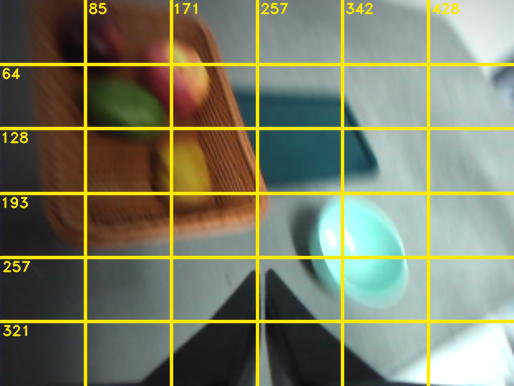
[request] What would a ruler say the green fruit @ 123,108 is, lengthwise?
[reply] The estimated length of the green fruit @ 123,108 is 3.4 inches.
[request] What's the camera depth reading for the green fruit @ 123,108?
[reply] Relative to the camera, the green fruit @ 123,108 sits at a depth of 14.1 inches.
